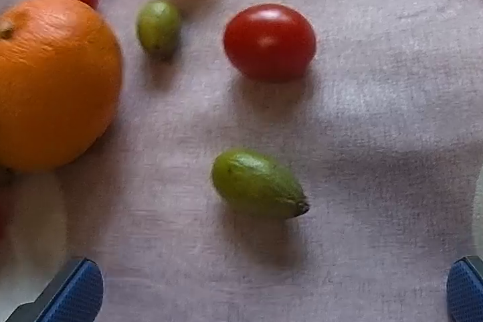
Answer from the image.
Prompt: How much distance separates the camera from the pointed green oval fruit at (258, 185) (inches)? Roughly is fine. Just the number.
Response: 4

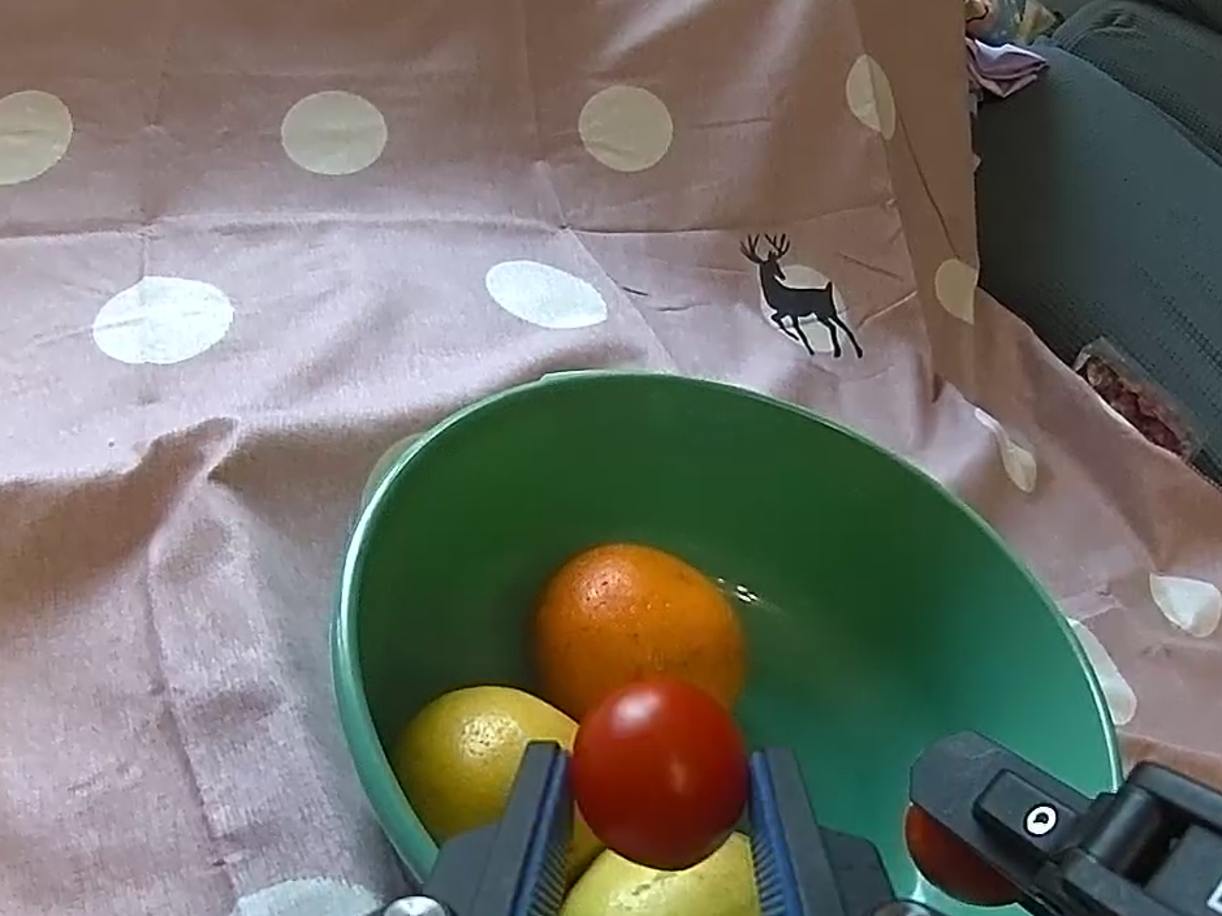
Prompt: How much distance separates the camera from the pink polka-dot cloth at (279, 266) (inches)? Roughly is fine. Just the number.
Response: 13

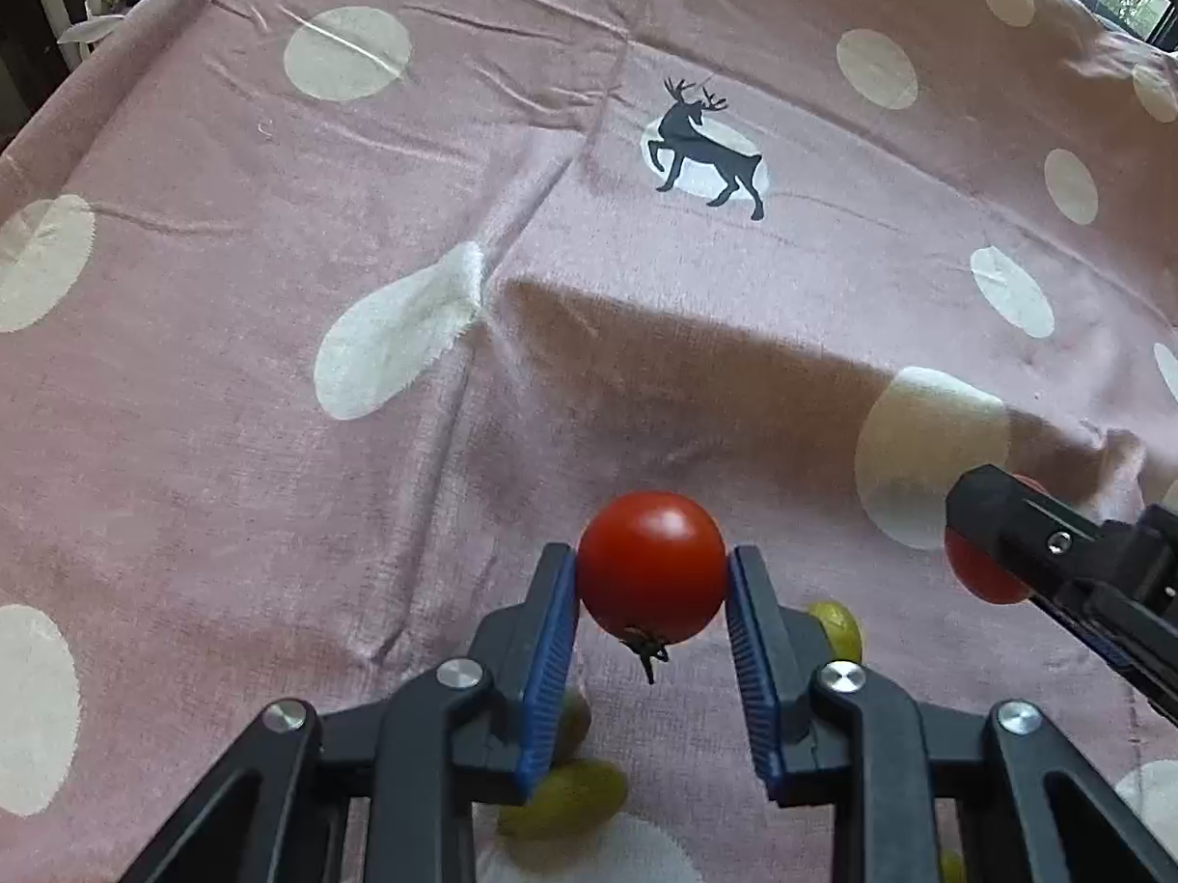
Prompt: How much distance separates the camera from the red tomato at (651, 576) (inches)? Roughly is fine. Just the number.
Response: 4

